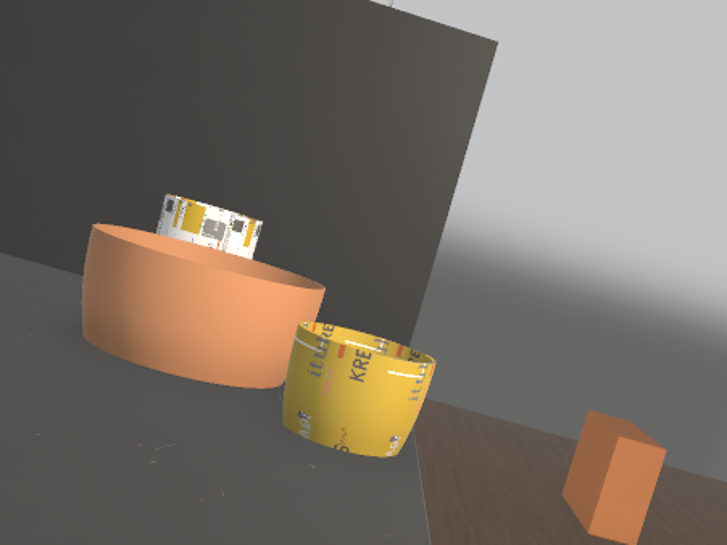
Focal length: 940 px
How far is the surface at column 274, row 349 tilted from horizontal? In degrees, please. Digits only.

80

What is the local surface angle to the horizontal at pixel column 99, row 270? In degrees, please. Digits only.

85

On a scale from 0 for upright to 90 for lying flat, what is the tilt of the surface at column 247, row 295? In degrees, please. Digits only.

2

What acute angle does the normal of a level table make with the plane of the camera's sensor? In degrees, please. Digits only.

3

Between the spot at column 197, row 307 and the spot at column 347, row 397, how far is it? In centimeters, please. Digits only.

15.4

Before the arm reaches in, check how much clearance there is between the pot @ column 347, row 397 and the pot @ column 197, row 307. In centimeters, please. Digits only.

4.7

